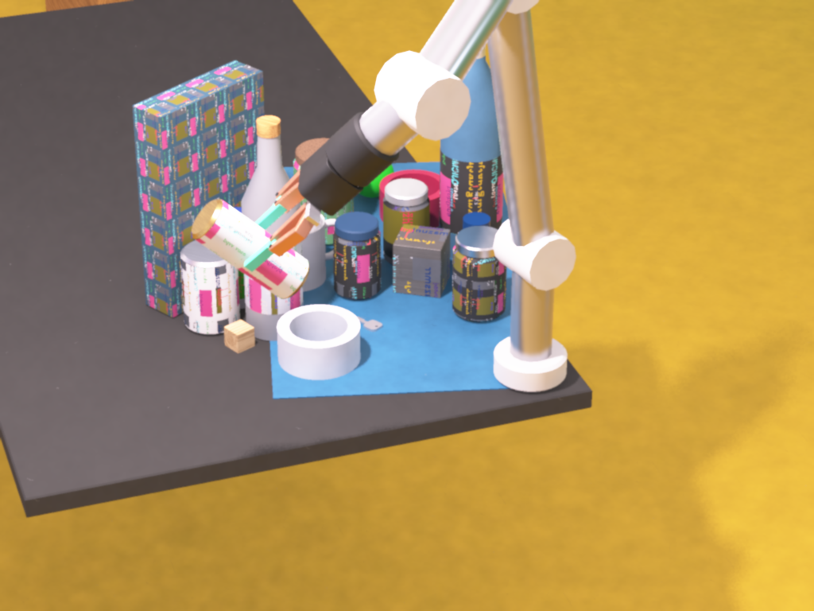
farthest of the jar @ (478,276) and the can @ (244,243) = jar
the box @ (421,260) z-depth (feet) = 9.5
the spot at (459,254) z-depth (feet) = 9.3
camera range to the spot at (523,312) (feet) = 8.8
proximity winner the spot at (560,502) vs the spot at (309,371) = spot at (309,371)
depth at the spot at (199,550) (feet) = 11.9
shallower of the spot at (551,111) and the spot at (606,417) = spot at (606,417)
